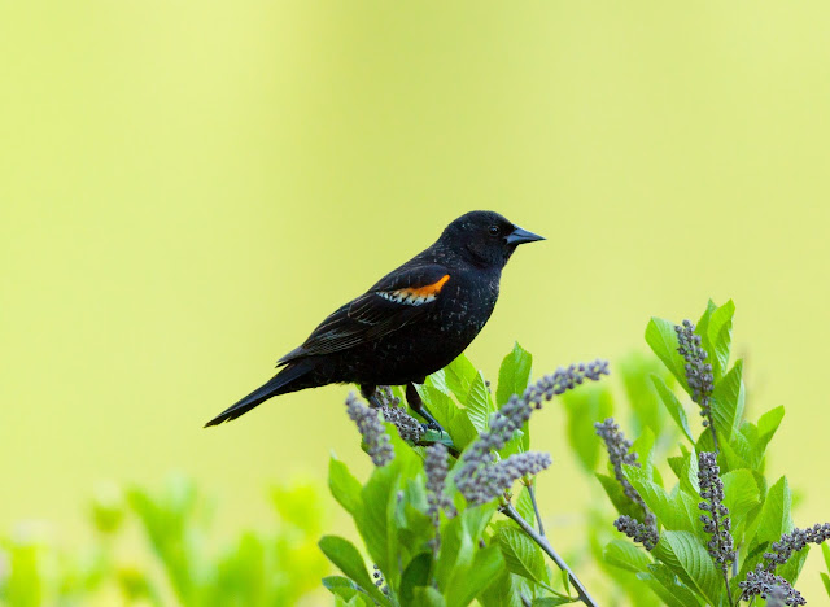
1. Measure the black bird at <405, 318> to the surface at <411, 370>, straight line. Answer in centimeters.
Around 4.1 centimeters.
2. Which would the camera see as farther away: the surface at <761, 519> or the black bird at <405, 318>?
That would be the black bird at <405, 318>.
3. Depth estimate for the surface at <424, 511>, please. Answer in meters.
Estimated at 0.486 meters.
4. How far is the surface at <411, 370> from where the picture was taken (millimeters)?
That's 686 millimeters.
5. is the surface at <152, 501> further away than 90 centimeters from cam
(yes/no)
No.
